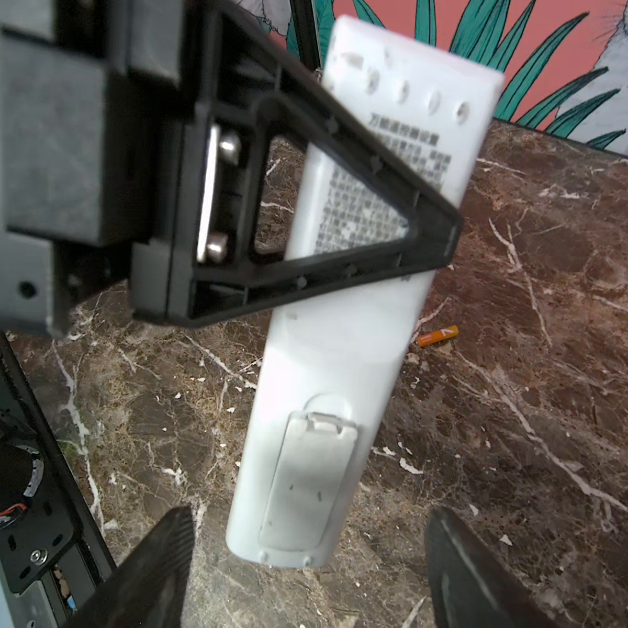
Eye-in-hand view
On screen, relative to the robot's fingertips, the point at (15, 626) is lower.
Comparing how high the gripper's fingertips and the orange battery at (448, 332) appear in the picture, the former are lower.
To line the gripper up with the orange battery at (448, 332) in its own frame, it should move 0.152 m to the right and 0.085 m down.
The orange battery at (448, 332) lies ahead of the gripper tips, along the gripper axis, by 0.262 m.
